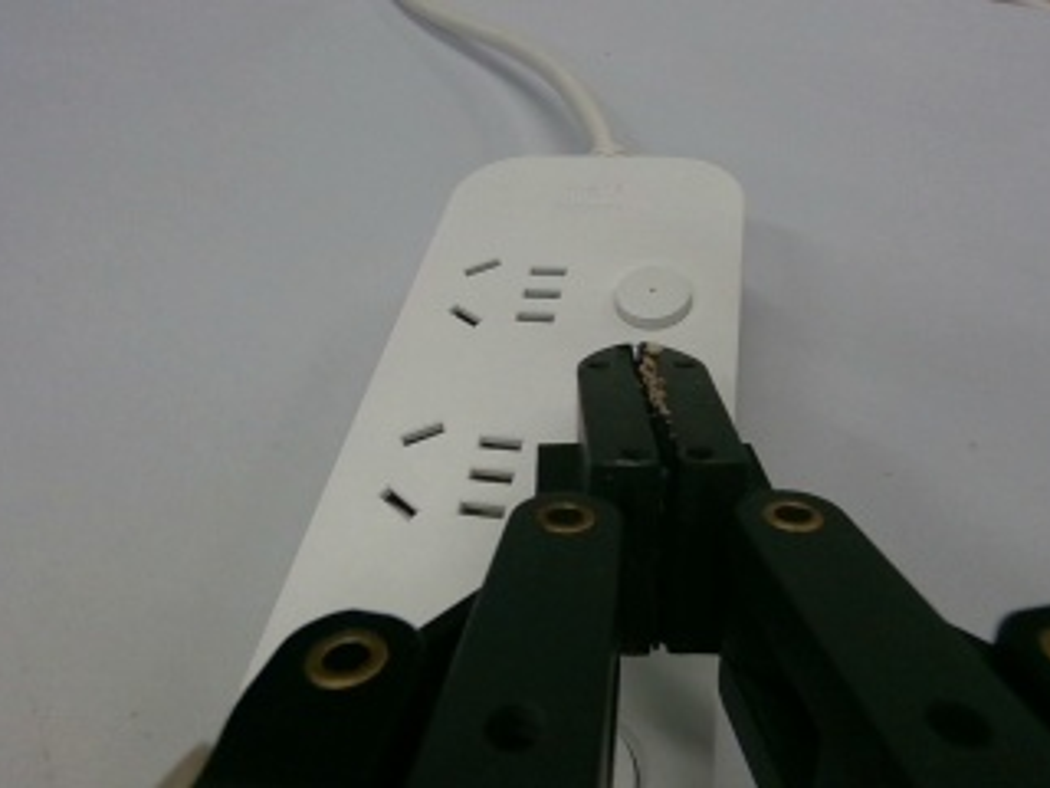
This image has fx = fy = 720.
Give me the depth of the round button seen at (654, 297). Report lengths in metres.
0.138
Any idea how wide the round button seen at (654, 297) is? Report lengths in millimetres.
14
